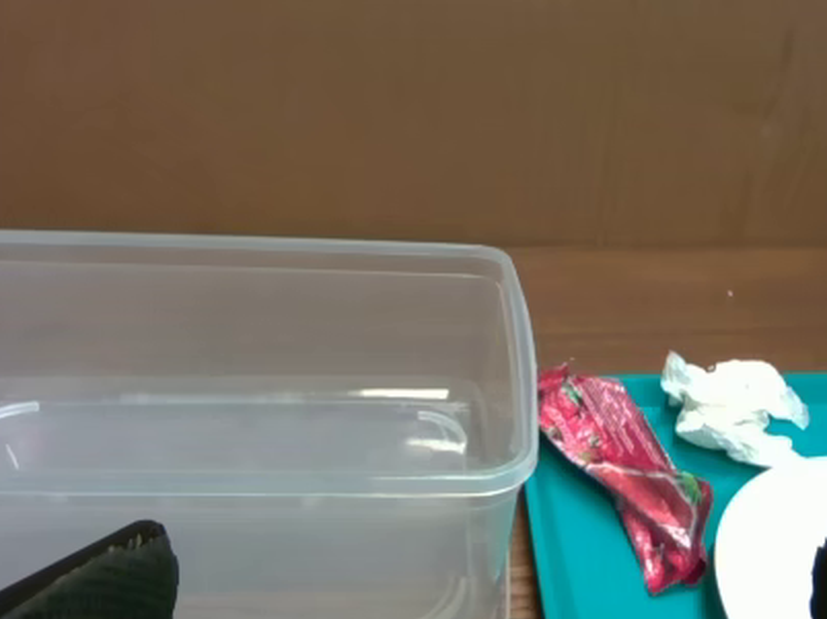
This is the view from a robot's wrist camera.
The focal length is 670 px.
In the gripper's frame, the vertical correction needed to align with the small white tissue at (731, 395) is 13.2 centimeters down.
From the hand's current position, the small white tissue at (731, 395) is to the right.
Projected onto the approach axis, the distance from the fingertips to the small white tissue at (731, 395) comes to 25.2 centimeters.
